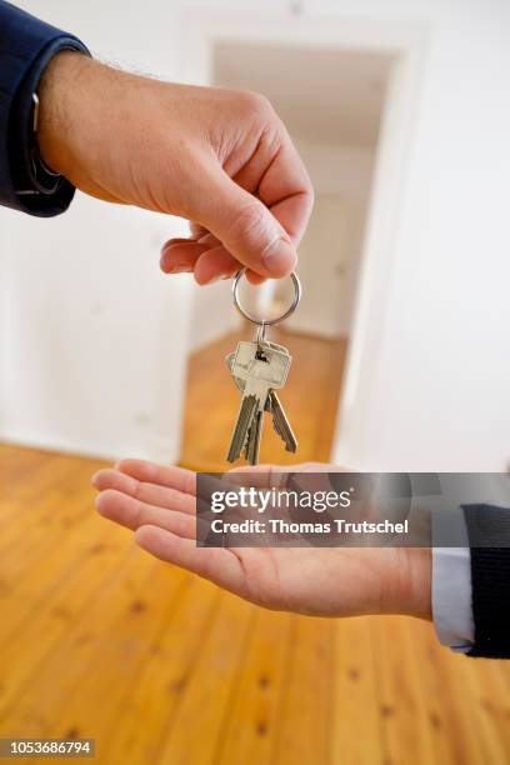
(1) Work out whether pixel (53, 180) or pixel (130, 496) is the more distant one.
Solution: Pixel (130, 496)
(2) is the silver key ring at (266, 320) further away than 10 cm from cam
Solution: Yep
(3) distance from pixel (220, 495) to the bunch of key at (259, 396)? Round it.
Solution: Approximately 9 cm
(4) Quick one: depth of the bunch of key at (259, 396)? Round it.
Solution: Approximately 26 cm
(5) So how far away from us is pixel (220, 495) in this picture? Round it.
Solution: Approximately 33 cm
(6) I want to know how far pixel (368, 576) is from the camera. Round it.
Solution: Approximately 33 cm
